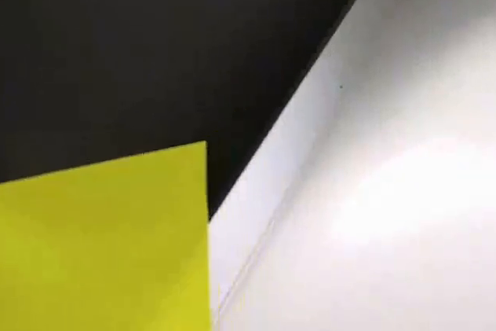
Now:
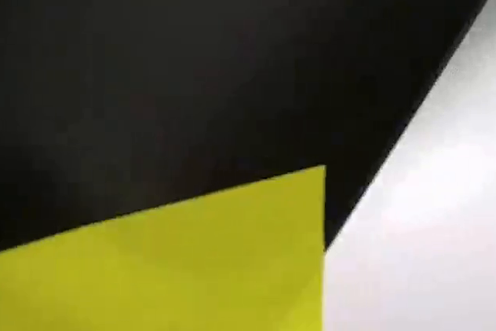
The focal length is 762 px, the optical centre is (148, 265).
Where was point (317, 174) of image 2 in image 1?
[199, 149]
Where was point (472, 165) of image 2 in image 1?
[419, 180]
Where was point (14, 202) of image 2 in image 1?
out of view
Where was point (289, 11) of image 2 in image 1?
[166, 1]
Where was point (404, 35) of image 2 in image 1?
[278, 27]
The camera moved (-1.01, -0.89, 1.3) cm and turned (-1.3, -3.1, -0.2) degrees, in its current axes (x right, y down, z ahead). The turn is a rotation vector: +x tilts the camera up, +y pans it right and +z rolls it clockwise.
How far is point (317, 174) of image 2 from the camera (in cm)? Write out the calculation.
In image 1: (199, 149)
Lens distortion: small
Corrected for the turn = (199, 149) rotated by (1.3, 3.1, 0.2) degrees = (241, 131)
Disparity in x = 241 - 317 = -76 px
Pixels from centre = 241 - 148 = 93 px
Depth = (focal length × move right - pixels from centre × move ahead) / disparity = (762 × (-1.01) - 93 × 1.3) / (-76) = (-769.62 - 120.9) / (-76) = -890.52 / (-76) = 11.7 cm
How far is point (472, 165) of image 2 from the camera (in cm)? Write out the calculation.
In image 1: (419, 180)
Lens distortion: small
Corrected for the turn = (419, 180) rotated by (1.3, 3.1, 0.2) degrees = (468, 161)
Disparity in x = 468 - 472 = -4 px, too small to triangulate
Estimated depth ≈ 215.0 cm
